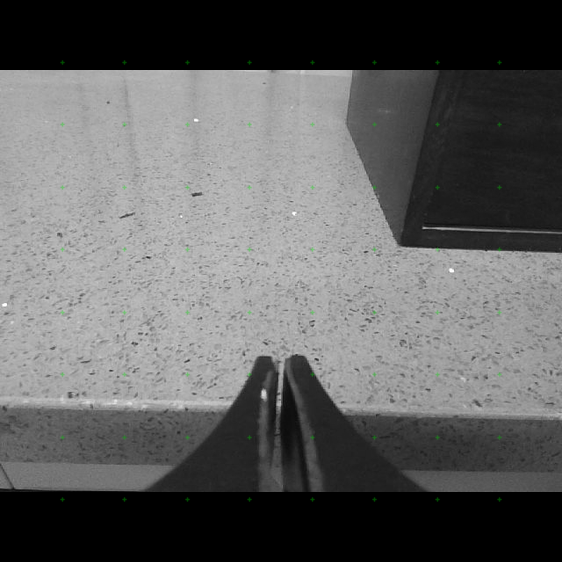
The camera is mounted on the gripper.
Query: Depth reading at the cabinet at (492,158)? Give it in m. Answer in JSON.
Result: {"result_m": 0.234}
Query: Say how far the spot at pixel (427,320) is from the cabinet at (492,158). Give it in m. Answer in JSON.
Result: {"result_m": 0.096}
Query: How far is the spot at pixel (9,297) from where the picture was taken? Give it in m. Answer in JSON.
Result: {"result_m": 0.220}
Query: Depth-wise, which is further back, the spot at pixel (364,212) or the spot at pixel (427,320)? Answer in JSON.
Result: {"result": "spot at pixel (364,212)"}
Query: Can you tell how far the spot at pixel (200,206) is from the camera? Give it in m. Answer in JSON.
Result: {"result_m": 0.307}
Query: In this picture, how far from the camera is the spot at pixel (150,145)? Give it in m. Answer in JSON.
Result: {"result_m": 0.403}
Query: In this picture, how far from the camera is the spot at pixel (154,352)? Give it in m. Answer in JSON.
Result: {"result_m": 0.192}
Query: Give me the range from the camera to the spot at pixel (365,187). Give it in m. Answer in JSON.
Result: {"result_m": 0.339}
